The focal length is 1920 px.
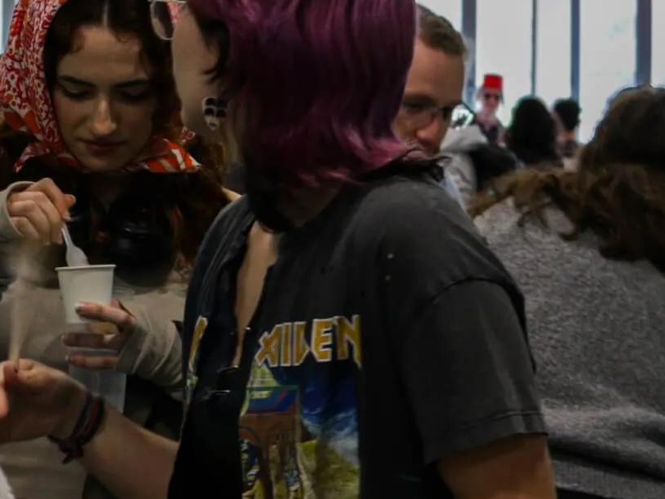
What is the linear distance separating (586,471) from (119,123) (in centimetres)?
85

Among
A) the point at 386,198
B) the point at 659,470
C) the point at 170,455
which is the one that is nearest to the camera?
the point at 386,198

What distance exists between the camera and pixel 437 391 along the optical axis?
1.73m

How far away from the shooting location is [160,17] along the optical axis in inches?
84.3

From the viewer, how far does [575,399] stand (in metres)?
2.87

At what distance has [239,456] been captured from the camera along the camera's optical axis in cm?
189

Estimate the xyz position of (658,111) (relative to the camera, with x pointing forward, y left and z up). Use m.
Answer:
(3.09, -0.53, 0.22)

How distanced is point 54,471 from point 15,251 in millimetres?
321

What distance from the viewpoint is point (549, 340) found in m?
2.90

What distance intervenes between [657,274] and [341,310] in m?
1.23

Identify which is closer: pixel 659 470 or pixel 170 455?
pixel 170 455

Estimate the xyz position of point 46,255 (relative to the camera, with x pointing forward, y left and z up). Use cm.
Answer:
(252, 37, -1)

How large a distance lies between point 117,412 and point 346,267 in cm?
56

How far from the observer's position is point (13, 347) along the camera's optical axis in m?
2.22

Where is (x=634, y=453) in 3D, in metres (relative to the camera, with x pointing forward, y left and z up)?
(2.82, -0.44, -0.30)

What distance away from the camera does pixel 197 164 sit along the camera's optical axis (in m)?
2.77

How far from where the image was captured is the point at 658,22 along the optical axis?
2136cm

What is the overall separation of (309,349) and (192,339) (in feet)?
0.84

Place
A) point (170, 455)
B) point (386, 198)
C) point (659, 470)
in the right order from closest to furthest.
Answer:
point (386, 198), point (170, 455), point (659, 470)

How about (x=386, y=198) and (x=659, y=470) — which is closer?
(x=386, y=198)

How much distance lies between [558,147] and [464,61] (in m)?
6.68

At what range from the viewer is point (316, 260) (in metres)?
1.85
